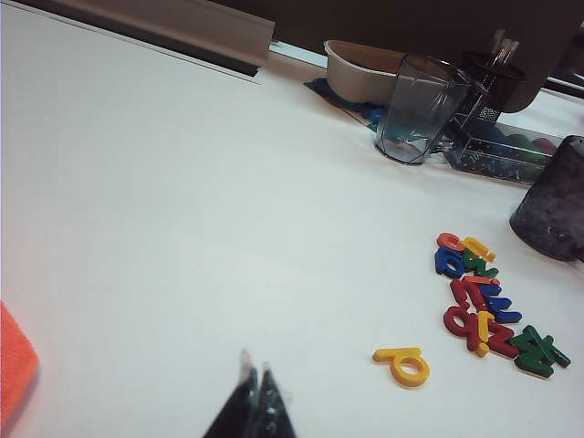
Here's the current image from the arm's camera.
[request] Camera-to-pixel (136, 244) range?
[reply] Roughly 28.1 centimeters
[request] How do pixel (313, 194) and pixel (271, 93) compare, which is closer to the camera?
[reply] Pixel (313, 194)
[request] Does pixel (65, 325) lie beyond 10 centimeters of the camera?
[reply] Yes
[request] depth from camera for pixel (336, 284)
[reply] Roughly 30.0 centimeters
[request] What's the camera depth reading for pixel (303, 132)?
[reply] Roughly 48.3 centimeters
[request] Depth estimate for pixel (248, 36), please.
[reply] Roughly 63.0 centimeters
